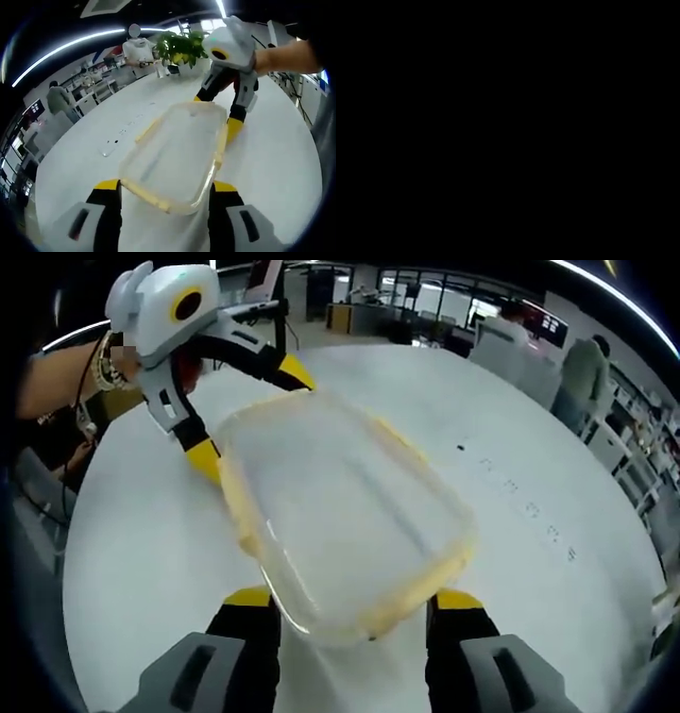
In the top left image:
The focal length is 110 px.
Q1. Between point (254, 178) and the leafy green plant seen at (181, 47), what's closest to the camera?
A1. point (254, 178)

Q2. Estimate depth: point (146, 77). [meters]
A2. 1.032 m

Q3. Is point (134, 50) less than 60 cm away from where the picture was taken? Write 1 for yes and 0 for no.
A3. 0

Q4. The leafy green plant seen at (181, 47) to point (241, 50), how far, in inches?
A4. 19.0 in

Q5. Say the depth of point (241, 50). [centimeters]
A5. 8.9 cm

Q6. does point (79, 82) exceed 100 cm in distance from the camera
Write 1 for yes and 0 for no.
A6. 1

